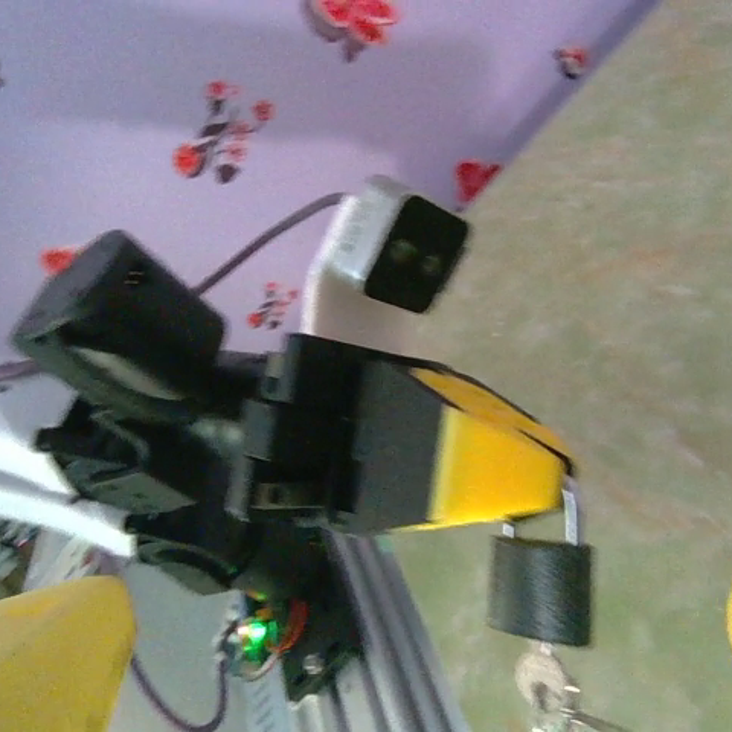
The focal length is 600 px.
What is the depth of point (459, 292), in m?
0.57
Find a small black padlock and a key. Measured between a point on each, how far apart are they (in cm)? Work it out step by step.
Small black padlock: at (540, 587), depth ≈ 17.3 cm
Key: at (543, 677), depth ≈ 17.3 cm
Offset across the image ≈ 2.7 cm
Depth offset = 17.3 − 17.3 = 0.0 cm
Straight-line distance = √(offset across the image² + depth offset²) = √(2.7² + 0.0²) = 2.7 cm
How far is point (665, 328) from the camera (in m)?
0.38
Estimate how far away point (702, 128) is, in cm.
46.2
